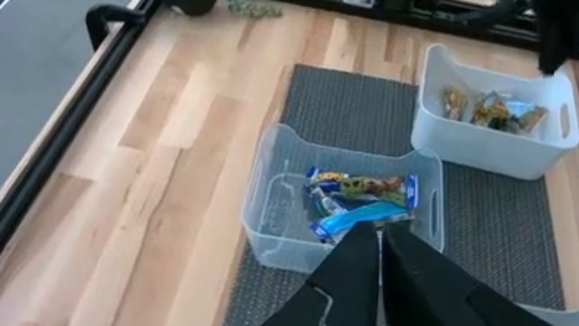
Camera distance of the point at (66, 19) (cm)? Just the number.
199.6
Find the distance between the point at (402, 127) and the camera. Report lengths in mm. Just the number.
631
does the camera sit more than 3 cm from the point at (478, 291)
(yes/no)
Yes
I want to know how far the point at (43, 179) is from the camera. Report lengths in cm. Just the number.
56.1
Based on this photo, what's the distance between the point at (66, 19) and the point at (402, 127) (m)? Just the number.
1.802
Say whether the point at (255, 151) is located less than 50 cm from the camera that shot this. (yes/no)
No
